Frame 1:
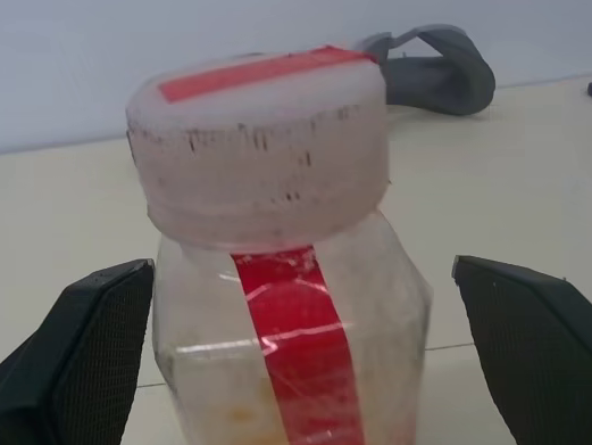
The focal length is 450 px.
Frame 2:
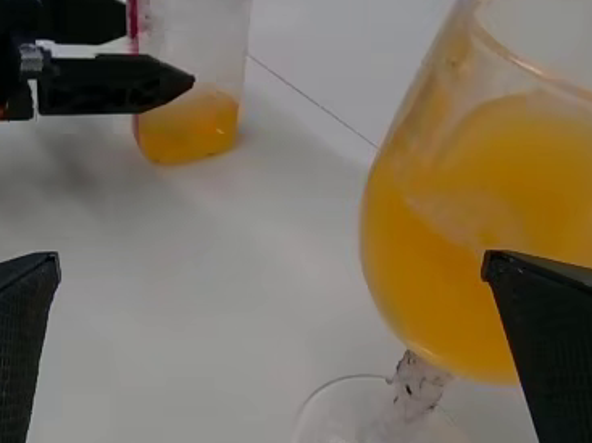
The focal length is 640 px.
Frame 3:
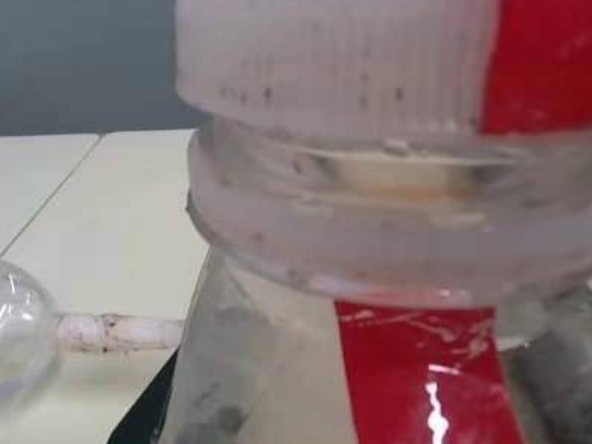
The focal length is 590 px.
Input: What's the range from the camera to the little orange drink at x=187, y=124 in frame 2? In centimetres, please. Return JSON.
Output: {"answer_cm": 32.8}
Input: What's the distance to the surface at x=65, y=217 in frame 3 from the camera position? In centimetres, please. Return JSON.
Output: {"answer_cm": 42.0}
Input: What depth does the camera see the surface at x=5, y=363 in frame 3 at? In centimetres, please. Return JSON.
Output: {"answer_cm": 23.9}
